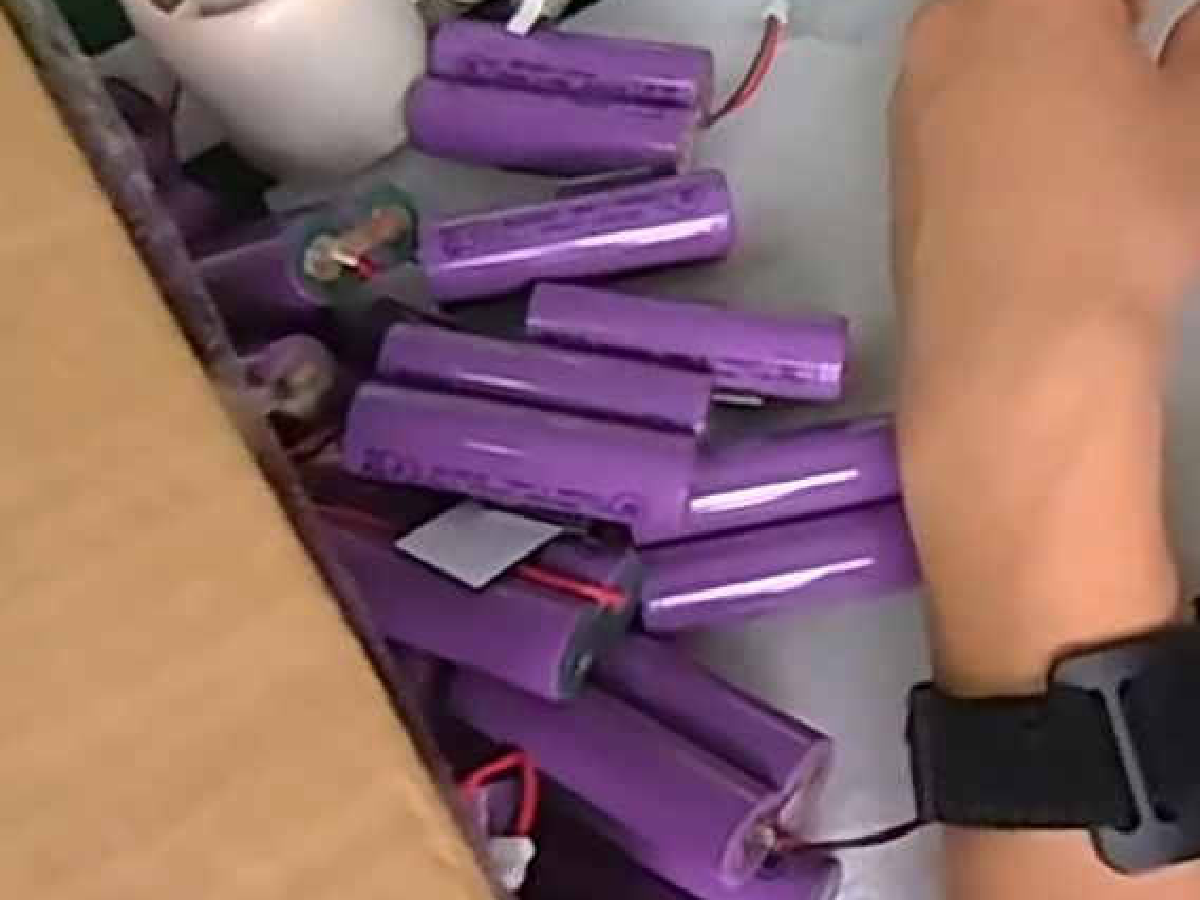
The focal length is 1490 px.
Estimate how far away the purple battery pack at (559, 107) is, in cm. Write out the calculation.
Edges: (414, 85), (705, 122)
True span: about 6.9 cm
Span in the image = sqrt((705 - 414)^2 + (122 - 85)^2) = 293 px
Depth = focal length * true span / span in the image = 1490 * 6.9 / 293 = 35.1 cm
